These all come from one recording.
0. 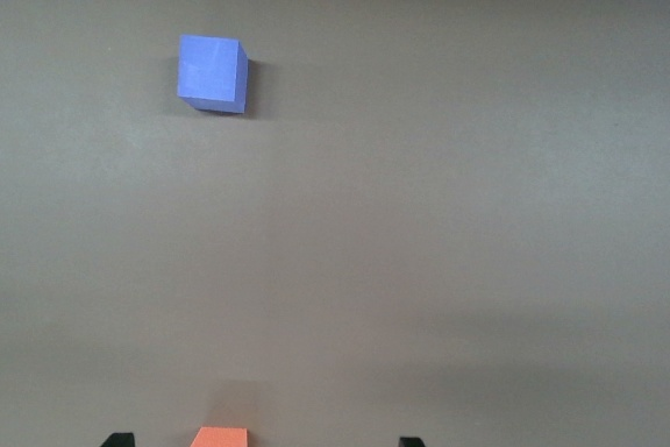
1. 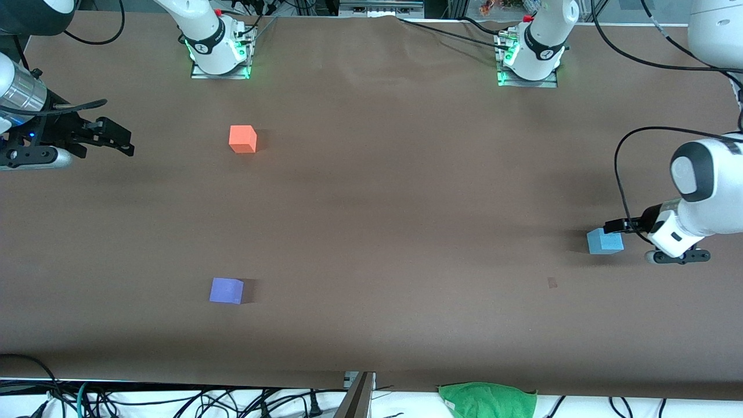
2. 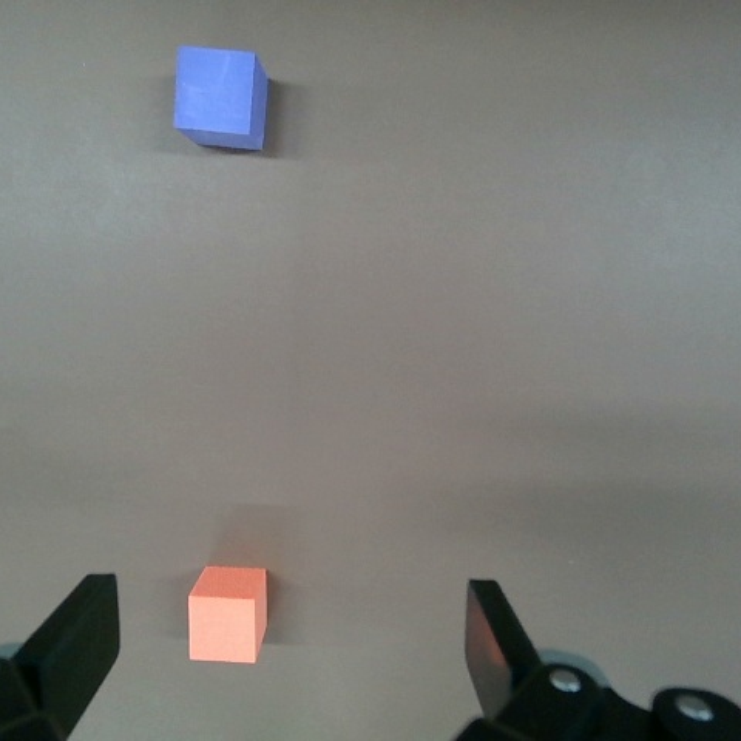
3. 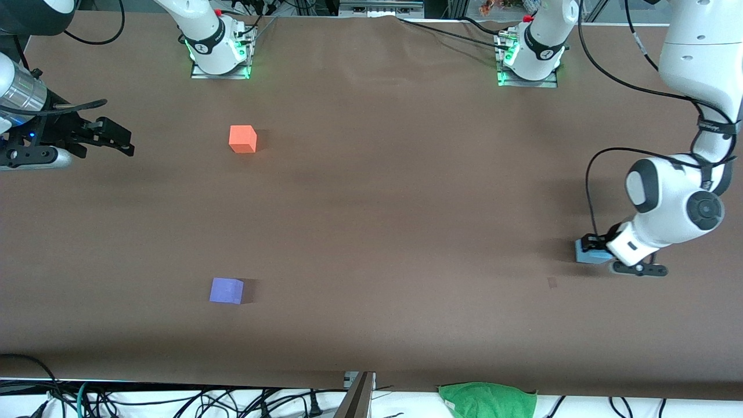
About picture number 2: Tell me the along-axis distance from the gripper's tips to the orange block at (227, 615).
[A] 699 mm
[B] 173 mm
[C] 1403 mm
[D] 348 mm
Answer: [D] 348 mm
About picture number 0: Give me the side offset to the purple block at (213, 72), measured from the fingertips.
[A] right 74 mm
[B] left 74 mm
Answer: [B] left 74 mm
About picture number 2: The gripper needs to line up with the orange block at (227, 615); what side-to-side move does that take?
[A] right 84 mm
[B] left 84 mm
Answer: [B] left 84 mm
